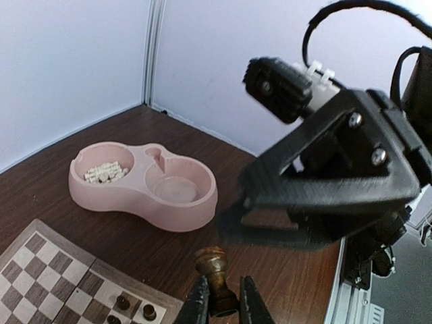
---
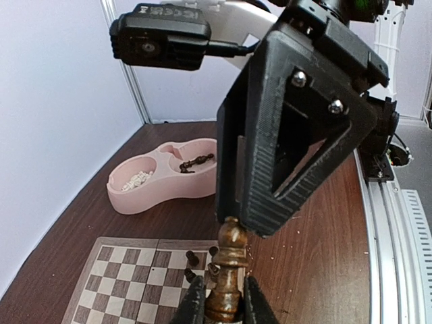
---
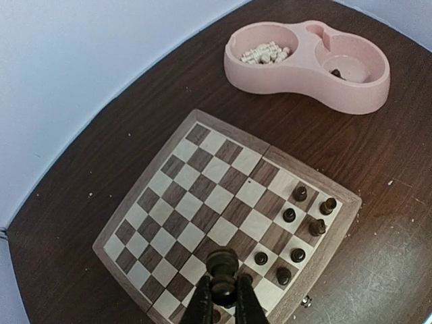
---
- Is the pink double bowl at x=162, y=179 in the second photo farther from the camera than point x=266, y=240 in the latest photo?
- Yes.
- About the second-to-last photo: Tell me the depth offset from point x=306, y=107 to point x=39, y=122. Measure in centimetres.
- ~36.7 cm.
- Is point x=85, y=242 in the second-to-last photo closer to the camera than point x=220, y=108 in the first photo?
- Yes.
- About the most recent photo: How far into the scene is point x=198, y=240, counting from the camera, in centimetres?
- ~27.8 cm.
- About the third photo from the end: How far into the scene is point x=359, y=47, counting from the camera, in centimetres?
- ~41.0 cm.
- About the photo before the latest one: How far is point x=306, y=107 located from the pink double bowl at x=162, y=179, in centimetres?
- ~39.7 cm.
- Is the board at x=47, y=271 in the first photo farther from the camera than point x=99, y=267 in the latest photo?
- No.
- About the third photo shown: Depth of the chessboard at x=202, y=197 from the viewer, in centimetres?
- ~29.9 cm.
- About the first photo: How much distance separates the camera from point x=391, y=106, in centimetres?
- ~10.1 cm.
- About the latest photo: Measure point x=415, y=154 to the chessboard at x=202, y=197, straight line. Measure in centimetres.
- ~33.1 cm.
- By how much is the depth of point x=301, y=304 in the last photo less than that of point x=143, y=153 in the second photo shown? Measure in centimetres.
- 42.1 cm.
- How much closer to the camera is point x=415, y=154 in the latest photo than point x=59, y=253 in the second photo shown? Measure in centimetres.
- 13.7 cm.
